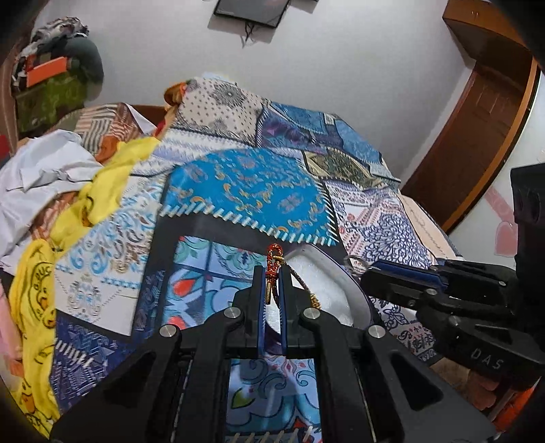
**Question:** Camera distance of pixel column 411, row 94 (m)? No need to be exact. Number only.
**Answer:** 1.31

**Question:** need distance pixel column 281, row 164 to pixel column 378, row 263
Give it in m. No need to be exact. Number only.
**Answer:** 0.30

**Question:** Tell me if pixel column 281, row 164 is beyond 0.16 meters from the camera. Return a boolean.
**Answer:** True

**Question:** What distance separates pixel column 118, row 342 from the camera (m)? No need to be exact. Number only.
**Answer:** 0.12

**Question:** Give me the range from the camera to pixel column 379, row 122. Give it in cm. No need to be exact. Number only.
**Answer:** 153

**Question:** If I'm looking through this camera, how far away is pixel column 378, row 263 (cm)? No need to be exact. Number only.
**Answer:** 13

